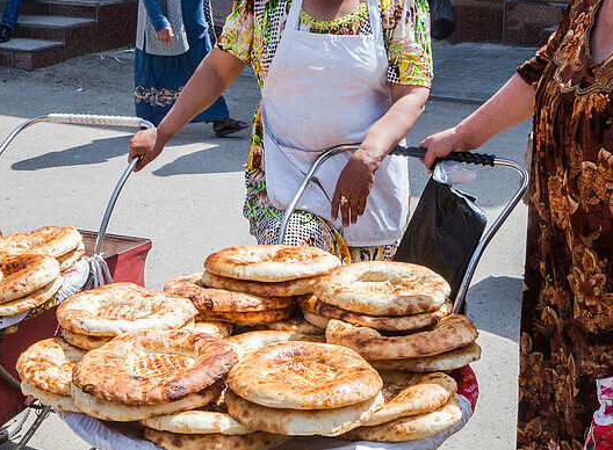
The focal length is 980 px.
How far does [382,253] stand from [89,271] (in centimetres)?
104

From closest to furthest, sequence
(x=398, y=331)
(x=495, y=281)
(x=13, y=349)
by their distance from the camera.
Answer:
(x=398, y=331), (x=13, y=349), (x=495, y=281)

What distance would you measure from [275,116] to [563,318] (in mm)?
1175

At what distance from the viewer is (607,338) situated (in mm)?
2802

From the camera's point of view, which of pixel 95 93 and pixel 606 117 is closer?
pixel 606 117

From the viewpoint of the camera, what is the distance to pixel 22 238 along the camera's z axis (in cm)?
323

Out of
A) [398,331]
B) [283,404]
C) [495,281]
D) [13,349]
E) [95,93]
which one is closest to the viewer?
[283,404]

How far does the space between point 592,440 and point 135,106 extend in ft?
20.9

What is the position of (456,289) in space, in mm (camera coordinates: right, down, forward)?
(486, 210, 3232)

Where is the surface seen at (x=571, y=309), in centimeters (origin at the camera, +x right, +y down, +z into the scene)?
(77, 25, 291)

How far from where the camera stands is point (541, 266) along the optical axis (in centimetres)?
301

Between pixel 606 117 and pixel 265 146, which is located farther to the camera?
pixel 265 146

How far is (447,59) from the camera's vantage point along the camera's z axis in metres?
10.8

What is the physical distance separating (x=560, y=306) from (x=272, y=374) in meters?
1.08

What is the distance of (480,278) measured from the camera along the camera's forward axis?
18.1 feet

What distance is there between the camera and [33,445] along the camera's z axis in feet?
12.9

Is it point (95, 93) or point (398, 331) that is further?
point (95, 93)

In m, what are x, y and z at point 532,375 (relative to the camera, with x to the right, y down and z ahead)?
(0.70, 0.47, 3.12)

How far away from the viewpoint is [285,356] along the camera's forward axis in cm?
239

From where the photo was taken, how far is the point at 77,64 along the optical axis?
37.1ft

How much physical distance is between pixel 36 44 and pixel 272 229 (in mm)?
8636

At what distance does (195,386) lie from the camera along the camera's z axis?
2.24 meters

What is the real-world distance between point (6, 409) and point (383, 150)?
1463 millimetres
